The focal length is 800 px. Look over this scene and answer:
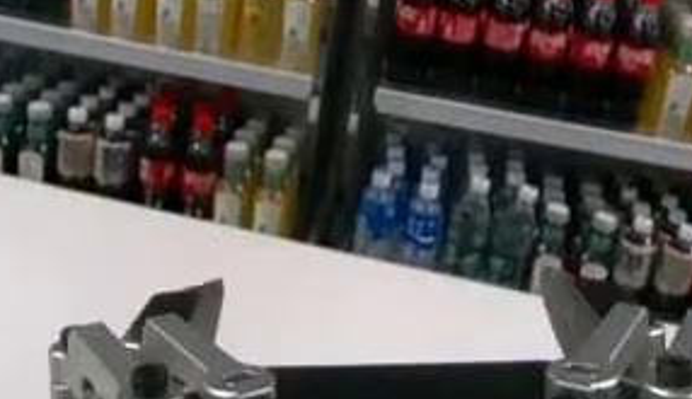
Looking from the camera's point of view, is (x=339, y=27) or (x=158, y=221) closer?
(x=158, y=221)

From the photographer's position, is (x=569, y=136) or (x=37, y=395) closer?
(x=37, y=395)

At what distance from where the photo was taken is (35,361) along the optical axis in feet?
1.477

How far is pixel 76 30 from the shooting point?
4.316 feet

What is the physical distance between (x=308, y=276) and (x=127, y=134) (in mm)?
898

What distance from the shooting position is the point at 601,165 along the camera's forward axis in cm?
150.7

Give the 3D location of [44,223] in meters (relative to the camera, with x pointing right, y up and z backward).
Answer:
(-0.214, -0.016, -0.580)

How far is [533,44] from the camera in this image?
1237 millimetres

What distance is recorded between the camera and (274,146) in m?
1.405

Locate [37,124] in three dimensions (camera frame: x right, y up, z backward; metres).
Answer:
(-0.532, 0.131, -1.390)

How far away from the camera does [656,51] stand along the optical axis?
1.240m

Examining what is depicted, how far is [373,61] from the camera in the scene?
48.71 inches

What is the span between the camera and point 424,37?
4.111ft

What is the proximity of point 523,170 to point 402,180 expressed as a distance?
0.805 feet

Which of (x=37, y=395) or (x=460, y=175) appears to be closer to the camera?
(x=37, y=395)

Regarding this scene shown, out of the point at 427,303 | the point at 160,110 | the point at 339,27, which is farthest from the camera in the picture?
the point at 160,110

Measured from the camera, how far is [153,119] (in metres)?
1.368

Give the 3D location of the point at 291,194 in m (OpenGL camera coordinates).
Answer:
(-0.093, 0.011, -1.392)

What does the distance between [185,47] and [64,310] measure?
0.887 meters

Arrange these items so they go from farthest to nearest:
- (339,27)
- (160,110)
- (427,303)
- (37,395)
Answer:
(160,110) → (339,27) → (427,303) → (37,395)

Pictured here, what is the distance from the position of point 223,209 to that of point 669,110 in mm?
749

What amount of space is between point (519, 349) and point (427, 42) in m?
0.806

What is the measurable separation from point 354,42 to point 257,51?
20.6 centimetres
